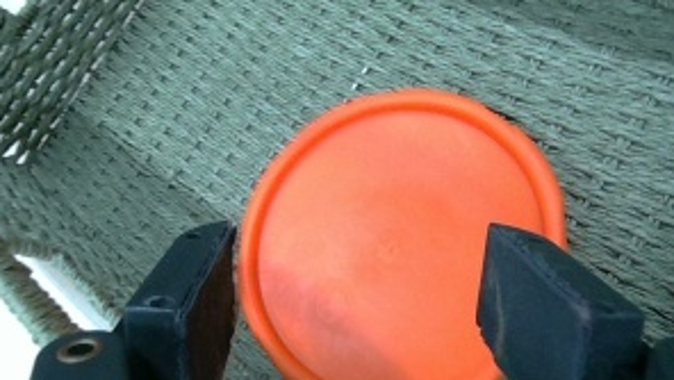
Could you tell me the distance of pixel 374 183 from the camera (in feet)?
0.771

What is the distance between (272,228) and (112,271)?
0.309 ft

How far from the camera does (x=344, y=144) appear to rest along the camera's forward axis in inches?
9.70

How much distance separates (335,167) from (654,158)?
0.451ft

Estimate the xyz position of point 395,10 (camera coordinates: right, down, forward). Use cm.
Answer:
(3.2, -10.0, 28.6)

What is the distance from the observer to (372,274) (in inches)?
8.74

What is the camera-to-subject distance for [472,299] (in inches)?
8.04

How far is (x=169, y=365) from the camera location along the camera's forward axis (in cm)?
6.8

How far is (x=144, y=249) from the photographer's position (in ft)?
0.953

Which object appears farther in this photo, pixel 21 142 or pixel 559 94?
pixel 21 142

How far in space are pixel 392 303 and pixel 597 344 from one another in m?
0.148

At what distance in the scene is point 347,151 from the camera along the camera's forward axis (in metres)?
0.245

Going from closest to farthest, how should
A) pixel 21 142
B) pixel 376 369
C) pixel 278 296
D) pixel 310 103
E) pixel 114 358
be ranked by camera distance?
pixel 114 358 → pixel 376 369 → pixel 278 296 → pixel 310 103 → pixel 21 142

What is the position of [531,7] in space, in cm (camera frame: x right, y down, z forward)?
(9.7, -9.1, 25.8)

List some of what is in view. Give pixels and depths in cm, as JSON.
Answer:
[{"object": "orange disc", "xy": [401, 249], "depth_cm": 22.1}]

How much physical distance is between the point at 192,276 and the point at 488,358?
153 mm

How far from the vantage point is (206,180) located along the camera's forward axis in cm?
29.1

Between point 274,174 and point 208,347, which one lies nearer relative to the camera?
point 208,347
